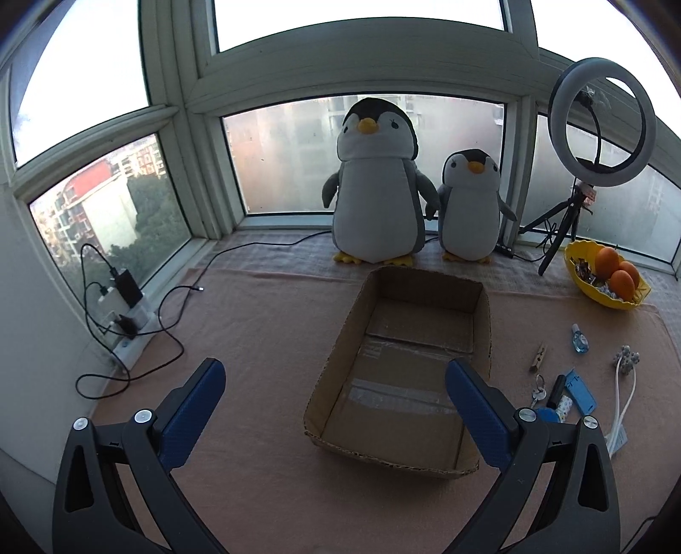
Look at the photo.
the surface at (x=170, y=317) depth estimate:
43.3 cm.
lens-to-surface at (x=305, y=313) distance:
41.4 cm.
dist the surface at (x=207, y=385) to the surface at (x=244, y=491):
23.0 cm.
the surface at (x=305, y=313) ↔ the surface at (x=170, y=317) distance:
27.0 cm.
estimated depth of the surface at (x=356, y=481):
21.8 cm.
nearest to cam (the surface at (x=181, y=225)|the surface at (x=244, y=491)):
The surface at (x=244, y=491).
depth difference (the surface at (x=332, y=455) farther than the surface at (x=207, y=385)):
15.6 cm.
